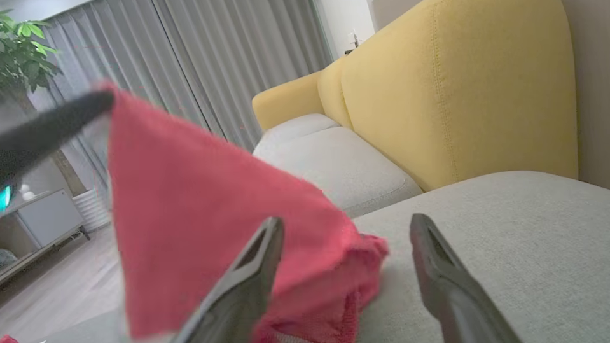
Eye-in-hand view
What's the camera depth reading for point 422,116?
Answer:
Approximately 64.3 centimetres.
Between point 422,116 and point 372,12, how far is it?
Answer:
Approximately 136.1 centimetres.
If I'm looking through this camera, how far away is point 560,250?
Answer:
Approximately 26.3 centimetres.
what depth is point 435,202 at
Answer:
Approximately 45.0 centimetres.
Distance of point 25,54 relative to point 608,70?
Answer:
Approximately 374.6 centimetres.
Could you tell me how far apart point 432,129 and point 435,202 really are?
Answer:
Approximately 23.0 centimetres.
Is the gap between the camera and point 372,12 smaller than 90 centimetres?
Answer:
No.
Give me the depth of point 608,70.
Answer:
Approximately 51.6 centimetres.
